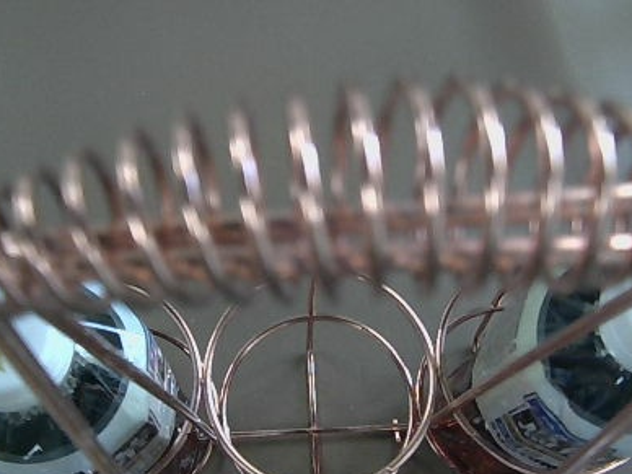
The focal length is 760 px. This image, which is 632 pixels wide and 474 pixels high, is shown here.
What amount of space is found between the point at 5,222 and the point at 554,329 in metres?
0.17

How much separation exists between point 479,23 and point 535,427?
0.33m

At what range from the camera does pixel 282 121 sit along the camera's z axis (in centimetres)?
45.7

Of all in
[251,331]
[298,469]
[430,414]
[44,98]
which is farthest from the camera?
[44,98]

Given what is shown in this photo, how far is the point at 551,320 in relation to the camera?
21.6cm

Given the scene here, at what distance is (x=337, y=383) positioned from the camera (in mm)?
391

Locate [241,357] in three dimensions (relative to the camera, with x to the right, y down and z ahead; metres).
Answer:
(-0.039, 0.063, 0.392)

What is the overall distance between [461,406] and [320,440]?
5.58 inches

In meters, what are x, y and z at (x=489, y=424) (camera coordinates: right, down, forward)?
(0.063, 0.068, 0.273)

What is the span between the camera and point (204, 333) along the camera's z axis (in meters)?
0.40

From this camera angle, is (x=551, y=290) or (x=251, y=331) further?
(x=251, y=331)

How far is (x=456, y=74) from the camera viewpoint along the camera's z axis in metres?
0.48

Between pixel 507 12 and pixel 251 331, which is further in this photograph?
pixel 507 12

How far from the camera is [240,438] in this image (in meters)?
0.38

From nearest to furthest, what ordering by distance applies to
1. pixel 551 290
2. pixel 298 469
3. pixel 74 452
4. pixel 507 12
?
pixel 74 452, pixel 551 290, pixel 298 469, pixel 507 12

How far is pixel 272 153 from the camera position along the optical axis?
0.45 meters

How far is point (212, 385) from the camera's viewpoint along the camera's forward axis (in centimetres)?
36.6

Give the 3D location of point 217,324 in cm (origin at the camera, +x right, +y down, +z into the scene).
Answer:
(-5.1, 4.6, 39.4)

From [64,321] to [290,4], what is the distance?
0.40 m

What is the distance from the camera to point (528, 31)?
491 mm

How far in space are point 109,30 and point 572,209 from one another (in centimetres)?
44.6

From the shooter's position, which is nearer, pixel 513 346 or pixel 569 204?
pixel 569 204

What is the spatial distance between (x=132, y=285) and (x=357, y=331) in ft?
1.07
